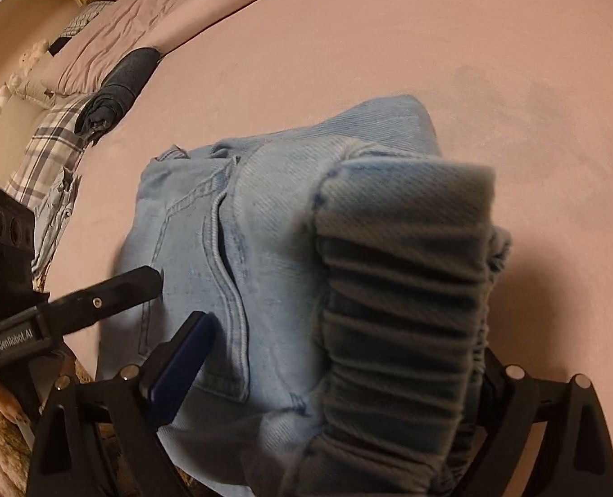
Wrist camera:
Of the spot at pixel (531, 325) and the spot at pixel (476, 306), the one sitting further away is the spot at pixel (531, 325).
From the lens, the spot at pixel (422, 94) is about 14.1 centimetres away.
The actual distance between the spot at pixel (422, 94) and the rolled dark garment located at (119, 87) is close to 60.3 centimetres.
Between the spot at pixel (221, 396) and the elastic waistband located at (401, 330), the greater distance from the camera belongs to the spot at pixel (221, 396).
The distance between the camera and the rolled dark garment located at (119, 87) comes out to 41.6 centimetres.
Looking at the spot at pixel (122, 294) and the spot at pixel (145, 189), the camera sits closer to the spot at pixel (122, 294).
